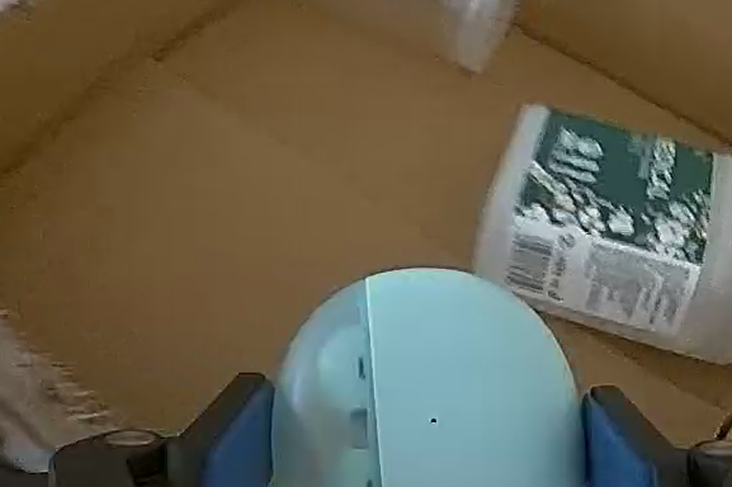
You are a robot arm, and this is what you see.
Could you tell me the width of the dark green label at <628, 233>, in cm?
5.5
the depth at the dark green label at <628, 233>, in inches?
10.4
